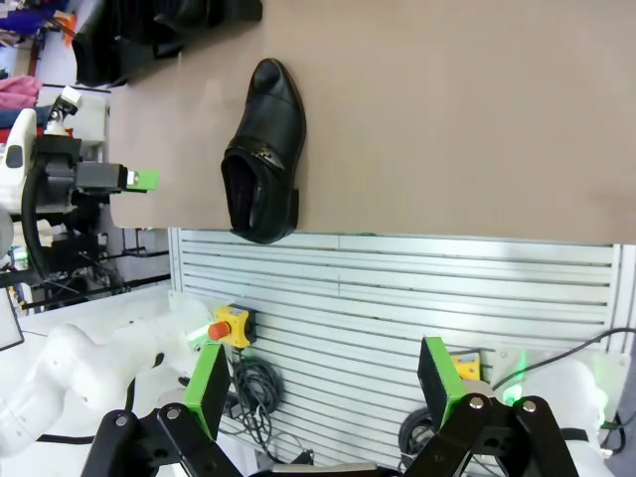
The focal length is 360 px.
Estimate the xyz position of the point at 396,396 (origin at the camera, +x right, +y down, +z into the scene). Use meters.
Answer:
(0.149, 0.285, 0.632)

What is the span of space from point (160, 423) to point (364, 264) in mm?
563

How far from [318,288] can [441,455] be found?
620 mm

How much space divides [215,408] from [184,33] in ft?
2.04

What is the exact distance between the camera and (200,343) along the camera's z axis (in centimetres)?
80.3

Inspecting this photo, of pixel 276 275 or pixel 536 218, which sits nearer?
pixel 536 218

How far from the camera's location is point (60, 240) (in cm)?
237.4

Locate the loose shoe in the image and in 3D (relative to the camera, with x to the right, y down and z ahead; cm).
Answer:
(264,149), at (-6.8, -12.5, 45.7)

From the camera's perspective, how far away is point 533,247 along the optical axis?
0.48 metres

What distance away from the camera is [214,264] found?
0.85 m

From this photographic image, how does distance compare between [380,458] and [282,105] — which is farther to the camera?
[380,458]

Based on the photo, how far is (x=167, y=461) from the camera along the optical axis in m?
0.08

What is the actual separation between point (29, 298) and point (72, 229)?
2.799 feet

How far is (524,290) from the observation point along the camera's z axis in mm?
491

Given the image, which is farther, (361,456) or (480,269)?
(361,456)

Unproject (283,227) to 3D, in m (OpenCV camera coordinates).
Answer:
(-0.046, -0.025, 0.490)

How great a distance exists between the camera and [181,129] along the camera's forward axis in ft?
2.13

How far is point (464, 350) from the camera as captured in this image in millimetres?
551
